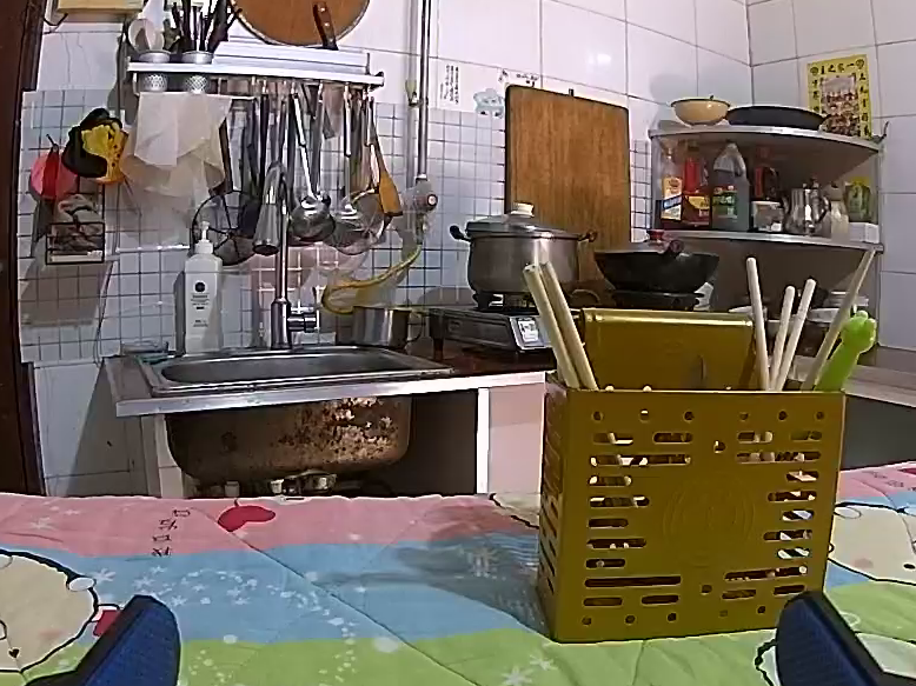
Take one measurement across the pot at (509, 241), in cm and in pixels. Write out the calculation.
Real size ≈ 25.5 cm
Edge pixels: (468, 258), (585, 240)
Size in pixels = sqrt((585 - 468)^2 + (258 - 240)^2) = 118 px
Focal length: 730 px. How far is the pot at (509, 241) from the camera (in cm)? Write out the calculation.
Depth = focal length * real size / size in pixels = 730 * 25.5 / 118 = 157.8 cm
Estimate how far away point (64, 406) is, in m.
1.429
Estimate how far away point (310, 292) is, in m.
1.634
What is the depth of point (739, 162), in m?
2.063
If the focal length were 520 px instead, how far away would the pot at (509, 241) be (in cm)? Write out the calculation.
Depth = focal length * real size / size in pixels = 520 * 25.5 / 118 = 112.4 cm
